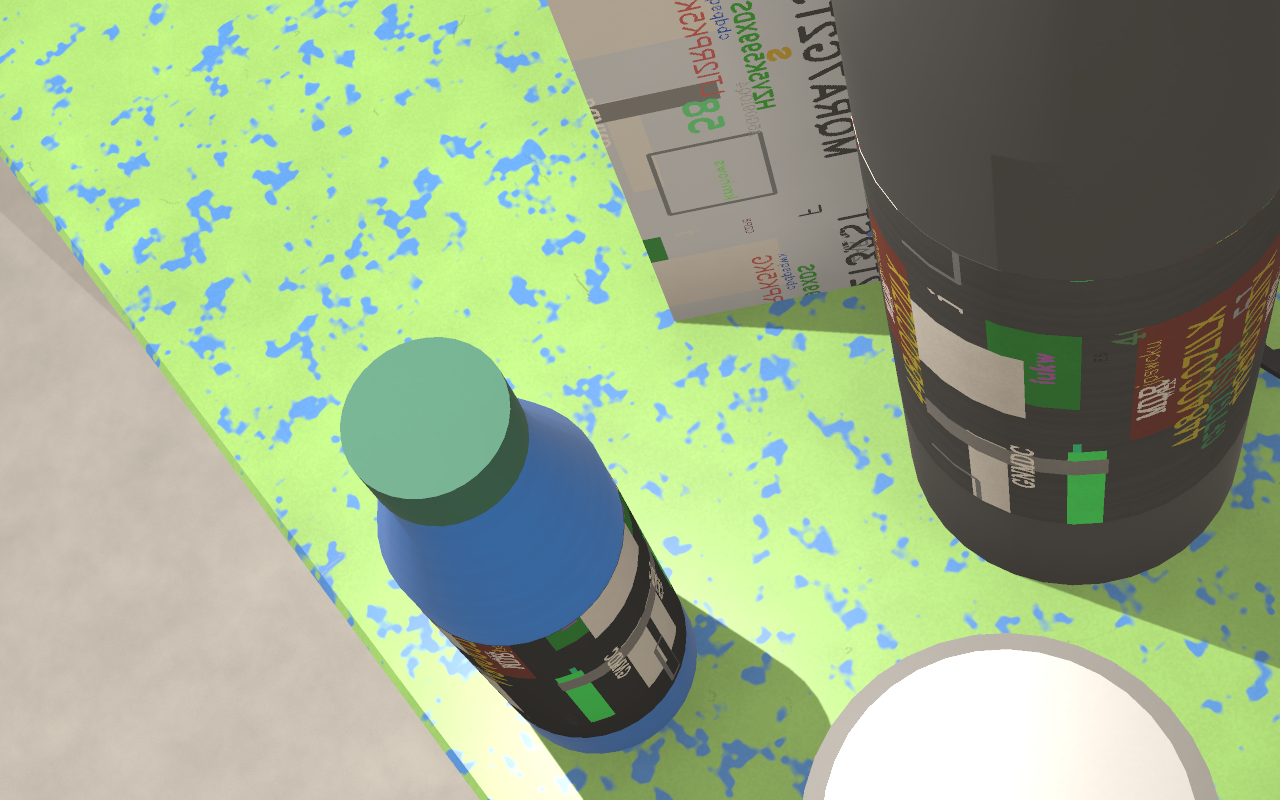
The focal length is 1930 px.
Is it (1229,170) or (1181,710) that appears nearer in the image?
(1229,170)

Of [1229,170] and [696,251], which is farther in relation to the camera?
[696,251]

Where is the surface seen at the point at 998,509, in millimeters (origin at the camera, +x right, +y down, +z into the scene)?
(76, 23, 410)

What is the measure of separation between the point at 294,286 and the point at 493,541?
0.635 feet

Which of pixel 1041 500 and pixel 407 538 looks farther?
pixel 1041 500

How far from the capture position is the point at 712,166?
42.3 centimetres

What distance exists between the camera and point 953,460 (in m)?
0.40

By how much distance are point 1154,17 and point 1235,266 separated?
7.1 centimetres

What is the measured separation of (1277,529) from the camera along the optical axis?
1.430ft

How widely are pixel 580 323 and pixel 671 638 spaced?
0.339ft

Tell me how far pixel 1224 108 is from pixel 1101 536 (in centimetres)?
15.8

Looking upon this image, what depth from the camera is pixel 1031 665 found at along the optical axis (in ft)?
1.02

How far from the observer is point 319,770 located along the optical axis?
1.25 metres

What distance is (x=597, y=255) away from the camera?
0.50 meters

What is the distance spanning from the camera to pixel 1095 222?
0.947 ft

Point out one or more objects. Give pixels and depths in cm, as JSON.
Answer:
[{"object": "bottle", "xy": [518, 546], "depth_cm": 34.4}]

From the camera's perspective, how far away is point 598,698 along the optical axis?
0.41m

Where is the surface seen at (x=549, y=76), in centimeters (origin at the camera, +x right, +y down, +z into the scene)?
(-2.5, -8.8, 52.6)
